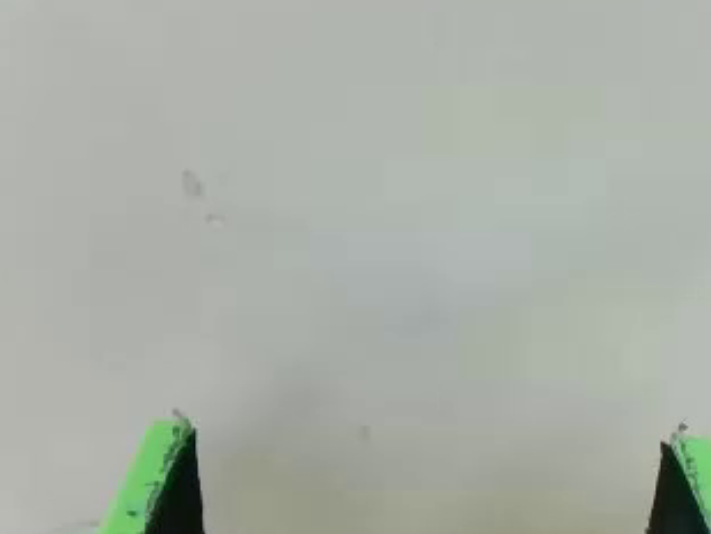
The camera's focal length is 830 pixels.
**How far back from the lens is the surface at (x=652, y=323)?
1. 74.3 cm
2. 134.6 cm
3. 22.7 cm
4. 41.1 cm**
3

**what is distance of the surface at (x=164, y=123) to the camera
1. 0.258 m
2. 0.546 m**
1

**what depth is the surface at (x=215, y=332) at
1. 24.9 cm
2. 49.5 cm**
1

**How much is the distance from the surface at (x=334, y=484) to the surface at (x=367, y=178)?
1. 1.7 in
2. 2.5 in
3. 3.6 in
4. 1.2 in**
3

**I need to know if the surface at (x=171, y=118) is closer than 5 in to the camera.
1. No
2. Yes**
1

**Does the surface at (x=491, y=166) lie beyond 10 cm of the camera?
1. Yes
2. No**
1

